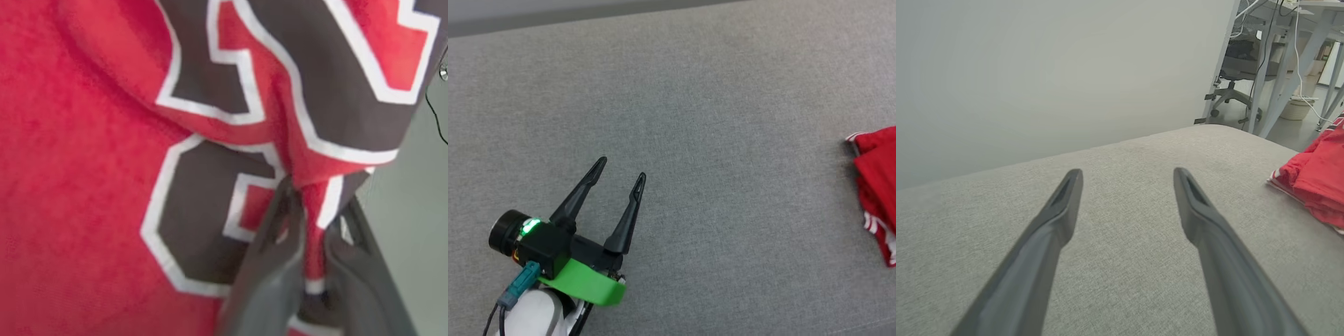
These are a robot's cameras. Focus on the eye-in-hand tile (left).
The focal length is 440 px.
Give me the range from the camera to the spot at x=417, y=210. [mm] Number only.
933

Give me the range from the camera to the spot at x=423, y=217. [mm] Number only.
941

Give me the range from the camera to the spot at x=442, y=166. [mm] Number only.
988

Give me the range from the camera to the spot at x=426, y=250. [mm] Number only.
936

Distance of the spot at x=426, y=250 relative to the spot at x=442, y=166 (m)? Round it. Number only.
0.21

